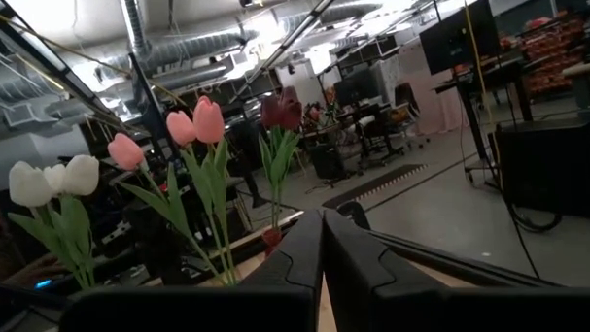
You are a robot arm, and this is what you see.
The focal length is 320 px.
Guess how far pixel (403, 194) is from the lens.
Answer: 3.262m
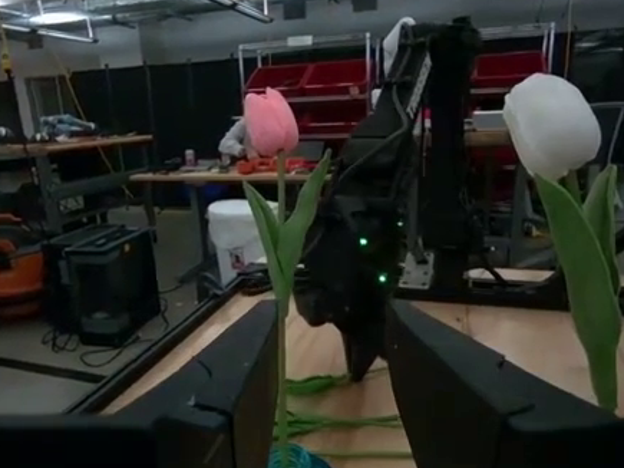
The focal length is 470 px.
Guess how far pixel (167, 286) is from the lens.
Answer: 3.122m
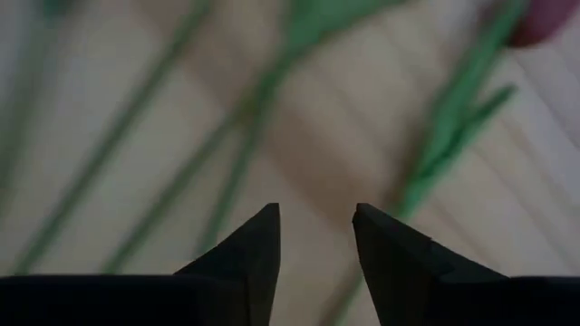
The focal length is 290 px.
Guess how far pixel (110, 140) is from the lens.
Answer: 0.132m
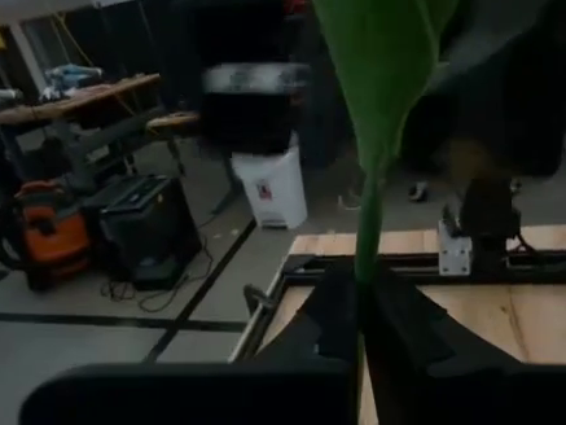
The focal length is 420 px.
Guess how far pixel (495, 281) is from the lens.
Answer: 0.668m
